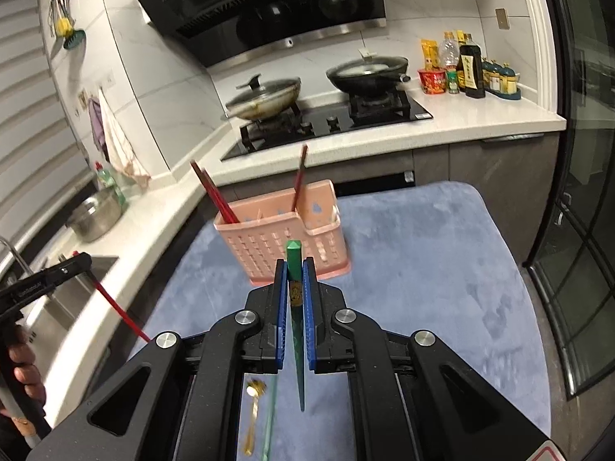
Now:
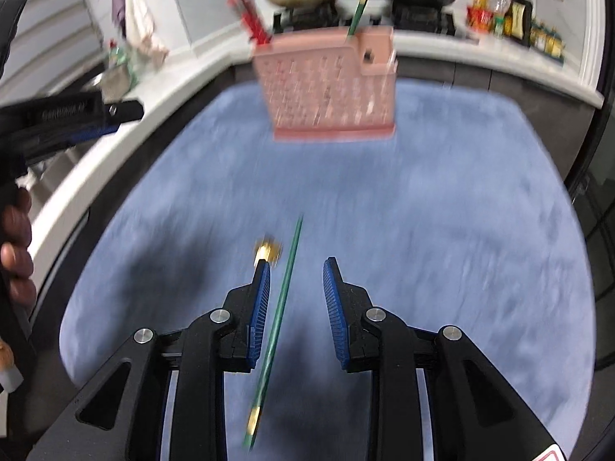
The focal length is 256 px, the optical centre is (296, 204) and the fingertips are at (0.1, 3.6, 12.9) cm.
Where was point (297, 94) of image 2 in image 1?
[261, 257]
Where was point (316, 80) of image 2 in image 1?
[273, 247]
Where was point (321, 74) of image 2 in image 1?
[275, 243]
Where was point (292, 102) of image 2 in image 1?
[258, 262]
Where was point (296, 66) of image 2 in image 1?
[254, 239]
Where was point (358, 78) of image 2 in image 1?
[307, 240]
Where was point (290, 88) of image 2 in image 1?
[254, 254]
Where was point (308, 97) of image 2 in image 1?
[270, 258]
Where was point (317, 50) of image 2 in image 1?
[268, 225]
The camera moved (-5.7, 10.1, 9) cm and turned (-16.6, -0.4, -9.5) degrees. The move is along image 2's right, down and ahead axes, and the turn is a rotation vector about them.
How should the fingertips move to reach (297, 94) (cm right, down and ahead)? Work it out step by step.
Match in image 1: (261, 257)
Lens distortion: too large to triangulate
Depth by eye ≈ 31.9 cm
Right of the camera ≈ 0.2 cm
Down from the camera ≈ -14.7 cm
Offset = (right, down, depth) − fingertips = (0.2, -14.7, 31.9) − (0.1, 3.6, 12.9) = (0.1, -18.3, 19.0) cm
Would closing now pinch that exact spot? no
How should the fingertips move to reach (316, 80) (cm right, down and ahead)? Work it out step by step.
Match in image 1: (273, 247)
Lens distortion: too large to triangulate
Depth by eye ≈ 29.8 cm
Right of the camera ≈ 2.6 cm
Down from the camera ≈ -15.7 cm
Offset = (right, down, depth) − fingertips = (2.6, -15.7, 29.8) − (0.1, 3.6, 12.9) = (2.5, -19.3, 16.9) cm
Would closing now pinch that exact spot? no
